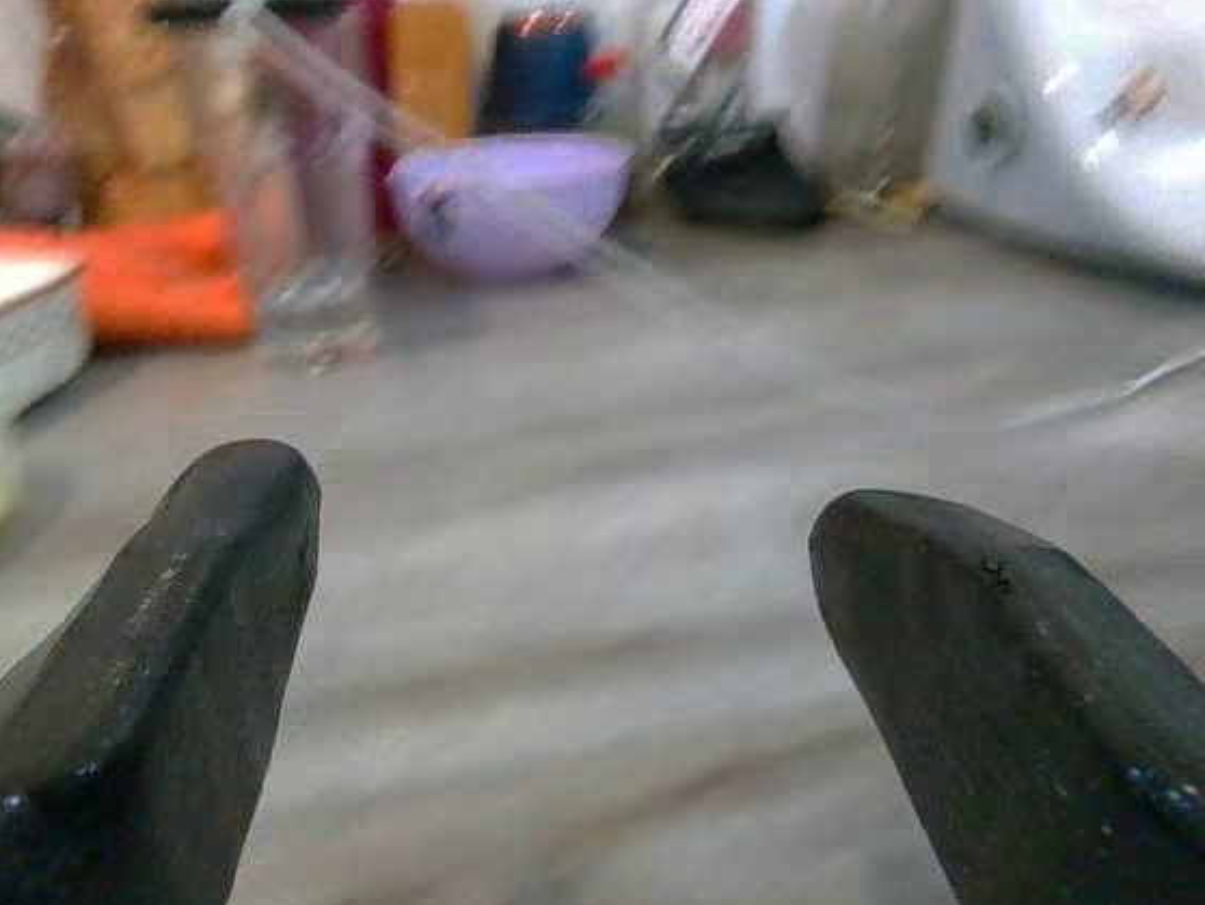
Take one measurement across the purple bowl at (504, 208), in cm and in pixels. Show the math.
Actual size ≈ 13.3 cm
Edge pixels: (396, 208), (618, 208)
Size in the image = 618 − 396 = 222 px
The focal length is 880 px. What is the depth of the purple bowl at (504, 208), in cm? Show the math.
Distance from the camera = focal length × actual size / size in the image = 880 × 13.3 / 222 = 52.7 cm
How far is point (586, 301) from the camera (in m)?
0.49
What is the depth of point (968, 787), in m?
0.07
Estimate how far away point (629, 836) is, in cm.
18.9
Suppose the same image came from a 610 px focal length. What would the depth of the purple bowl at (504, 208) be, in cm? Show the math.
Distance from the camera = focal length × actual size / size in the image = 610 × 13.3 / 222 = 36.5 cm
